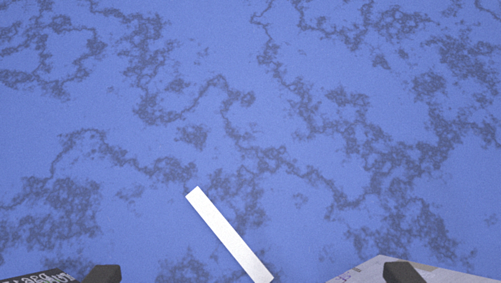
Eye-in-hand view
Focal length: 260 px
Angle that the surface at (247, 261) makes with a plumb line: 90 deg
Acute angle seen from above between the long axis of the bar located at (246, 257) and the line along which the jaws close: 49 deg
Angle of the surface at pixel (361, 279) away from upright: 0 deg
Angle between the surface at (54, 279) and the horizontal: 90 deg
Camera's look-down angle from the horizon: 72 deg
